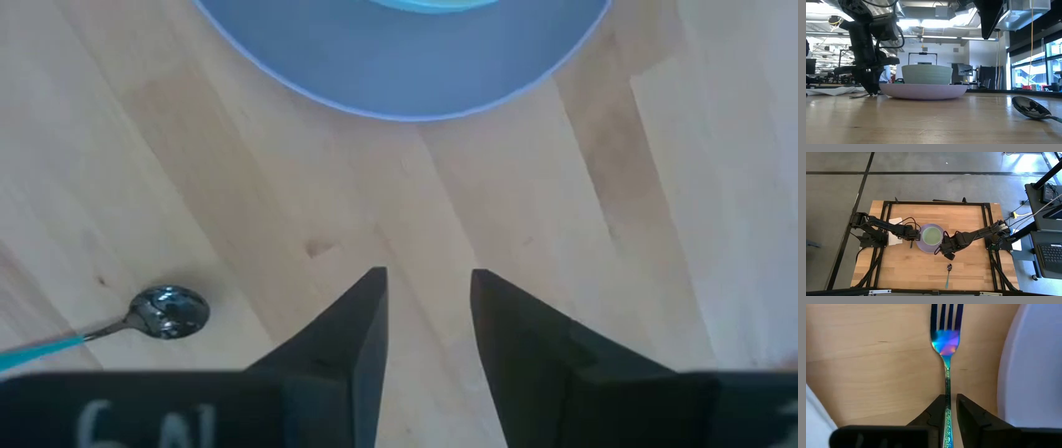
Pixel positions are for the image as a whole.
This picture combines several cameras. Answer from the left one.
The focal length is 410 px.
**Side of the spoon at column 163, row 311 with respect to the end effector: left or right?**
left

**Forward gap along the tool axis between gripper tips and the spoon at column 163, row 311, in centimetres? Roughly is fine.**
11

